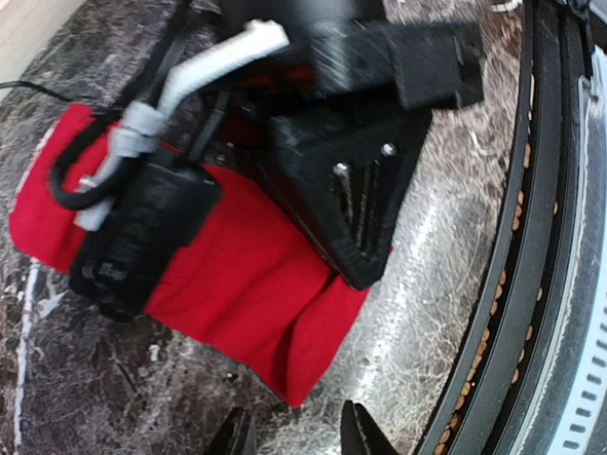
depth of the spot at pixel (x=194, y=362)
15.0 cm.
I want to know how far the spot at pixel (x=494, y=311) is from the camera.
17.1 cm.
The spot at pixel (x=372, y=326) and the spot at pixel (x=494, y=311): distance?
7.3 cm.
